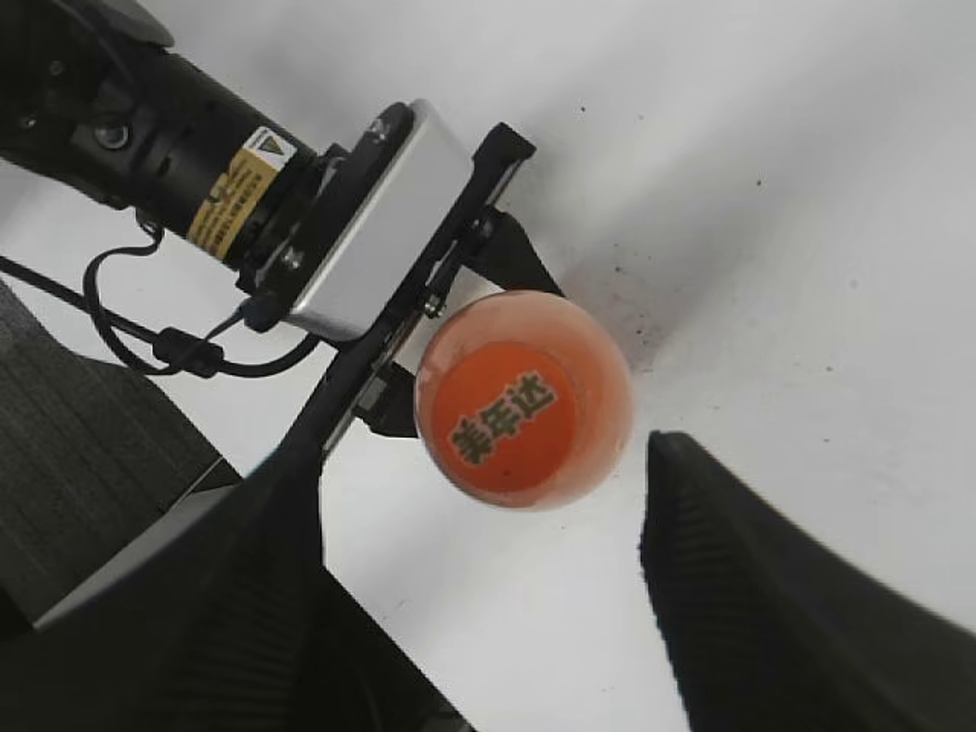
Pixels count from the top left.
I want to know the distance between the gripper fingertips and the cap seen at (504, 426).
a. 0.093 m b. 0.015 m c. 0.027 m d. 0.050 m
c
